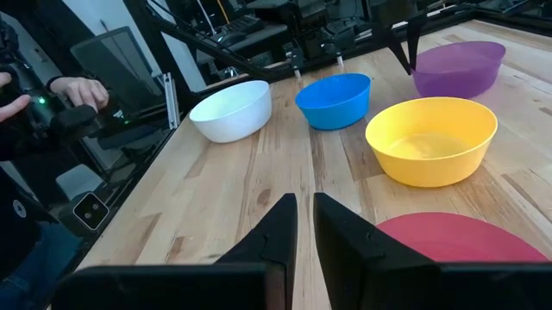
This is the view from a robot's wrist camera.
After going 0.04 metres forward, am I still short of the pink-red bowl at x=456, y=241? yes
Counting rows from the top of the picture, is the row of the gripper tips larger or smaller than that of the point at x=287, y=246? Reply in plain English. The row number is smaller for the gripper tips.
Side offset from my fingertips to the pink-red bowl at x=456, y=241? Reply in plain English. The lateral move that lines the hand up with the pink-red bowl at x=456, y=241 is 11 centimetres to the right.
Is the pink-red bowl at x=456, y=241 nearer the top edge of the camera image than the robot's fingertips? No.
